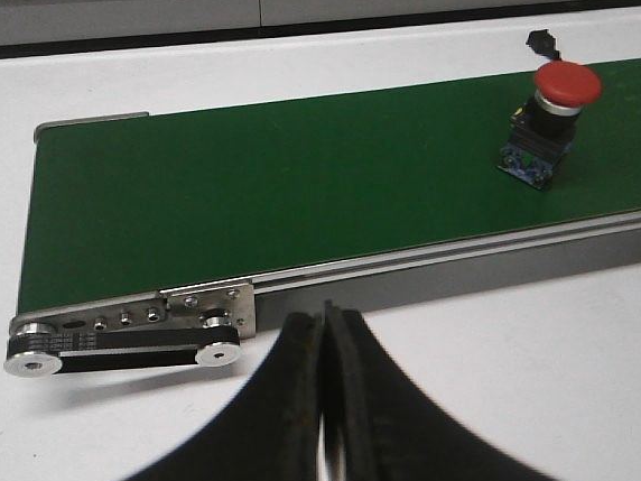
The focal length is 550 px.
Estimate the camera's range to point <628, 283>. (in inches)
16.1 inches.
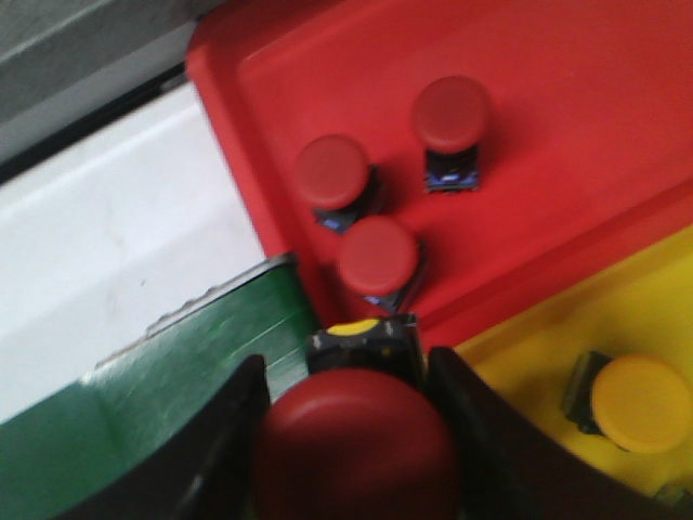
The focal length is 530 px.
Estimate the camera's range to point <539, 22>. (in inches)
13.3 inches.
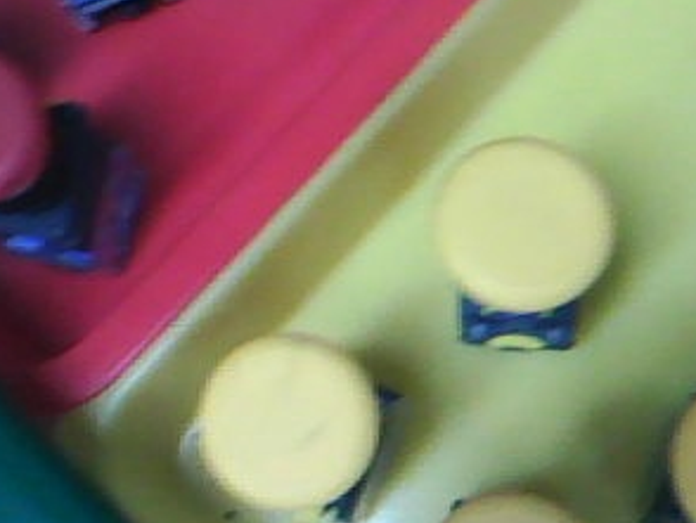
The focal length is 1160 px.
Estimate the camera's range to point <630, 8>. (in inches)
13.2 inches.
